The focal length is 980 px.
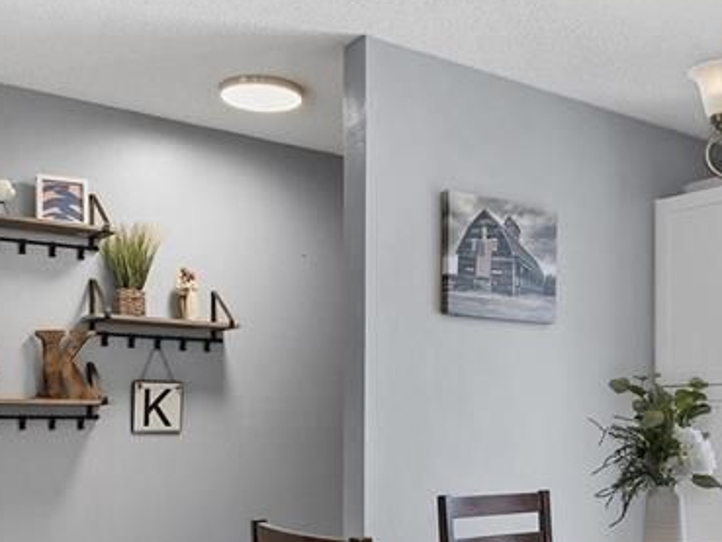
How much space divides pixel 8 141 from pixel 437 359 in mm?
1827

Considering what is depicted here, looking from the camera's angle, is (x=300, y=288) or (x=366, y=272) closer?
(x=366, y=272)

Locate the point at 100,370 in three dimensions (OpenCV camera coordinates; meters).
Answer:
(-1.03, 0.41, 3.97)

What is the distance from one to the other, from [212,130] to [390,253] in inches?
53.4

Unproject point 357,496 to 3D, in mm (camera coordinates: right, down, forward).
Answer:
(-10, 769, 3251)

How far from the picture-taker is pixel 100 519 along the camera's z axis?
388 centimetres

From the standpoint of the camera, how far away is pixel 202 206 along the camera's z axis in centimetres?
432

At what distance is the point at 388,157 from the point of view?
11.2 feet

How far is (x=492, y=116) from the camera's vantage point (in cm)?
375

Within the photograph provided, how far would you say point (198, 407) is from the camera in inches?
165

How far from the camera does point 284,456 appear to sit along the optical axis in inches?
174

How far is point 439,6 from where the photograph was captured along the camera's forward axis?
3.18m

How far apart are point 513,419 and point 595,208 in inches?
39.6

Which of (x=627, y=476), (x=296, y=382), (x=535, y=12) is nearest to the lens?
(x=627, y=476)

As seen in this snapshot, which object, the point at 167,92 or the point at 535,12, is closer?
the point at 535,12

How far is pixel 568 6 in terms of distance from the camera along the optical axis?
10.4ft

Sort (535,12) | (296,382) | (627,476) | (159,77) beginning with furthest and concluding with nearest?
1. (296,382)
2. (159,77)
3. (535,12)
4. (627,476)

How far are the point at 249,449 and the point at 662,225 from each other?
2.07 meters

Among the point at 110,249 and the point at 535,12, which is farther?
the point at 110,249

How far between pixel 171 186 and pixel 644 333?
2.12 metres

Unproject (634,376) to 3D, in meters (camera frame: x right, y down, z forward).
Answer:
(1.20, 0.47, 4.18)

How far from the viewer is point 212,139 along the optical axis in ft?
14.4

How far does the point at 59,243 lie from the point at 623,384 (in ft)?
7.82
